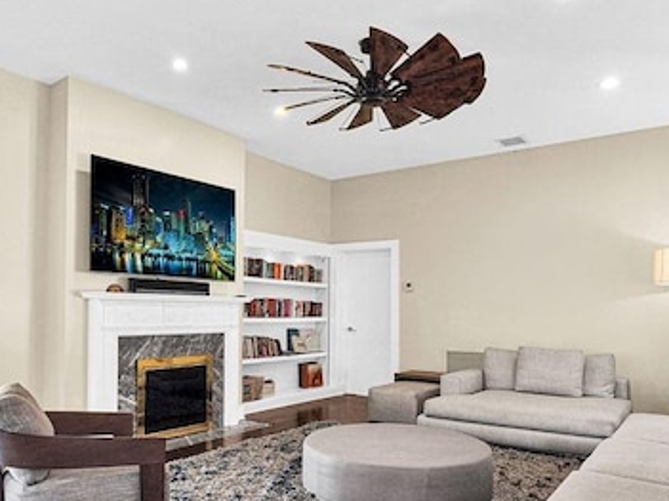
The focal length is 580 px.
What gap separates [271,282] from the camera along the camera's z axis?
277 inches

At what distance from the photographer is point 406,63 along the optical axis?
10.2 ft

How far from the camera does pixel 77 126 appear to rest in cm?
458

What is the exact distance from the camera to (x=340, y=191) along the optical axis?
7.87 meters

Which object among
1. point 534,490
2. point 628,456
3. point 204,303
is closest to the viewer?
point 628,456

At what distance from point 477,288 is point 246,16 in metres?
4.11

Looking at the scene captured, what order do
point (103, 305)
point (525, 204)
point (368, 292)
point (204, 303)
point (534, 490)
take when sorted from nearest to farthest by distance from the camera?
point (534, 490)
point (103, 305)
point (204, 303)
point (525, 204)
point (368, 292)

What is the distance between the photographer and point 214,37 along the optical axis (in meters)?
3.91

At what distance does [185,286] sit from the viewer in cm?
525

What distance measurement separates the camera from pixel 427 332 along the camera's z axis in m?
6.90

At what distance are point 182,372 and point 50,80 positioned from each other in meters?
2.66

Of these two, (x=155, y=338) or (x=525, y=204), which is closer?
(x=155, y=338)

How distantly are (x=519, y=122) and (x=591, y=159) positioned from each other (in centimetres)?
102

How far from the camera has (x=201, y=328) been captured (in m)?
5.37

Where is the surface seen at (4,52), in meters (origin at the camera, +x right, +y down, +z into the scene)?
(-2.34, -1.39, 4.11)

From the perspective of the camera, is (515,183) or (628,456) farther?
(515,183)

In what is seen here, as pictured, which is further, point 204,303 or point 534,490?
point 204,303

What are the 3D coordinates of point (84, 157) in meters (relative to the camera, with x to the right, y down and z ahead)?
(-2.02, -0.74, 4.64)

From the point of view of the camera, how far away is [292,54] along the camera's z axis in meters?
4.15

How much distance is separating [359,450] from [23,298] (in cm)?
291

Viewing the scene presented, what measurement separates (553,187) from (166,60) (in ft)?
13.4

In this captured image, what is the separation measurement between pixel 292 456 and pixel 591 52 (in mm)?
3546

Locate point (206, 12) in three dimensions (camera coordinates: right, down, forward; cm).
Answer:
(-78, -142, 360)
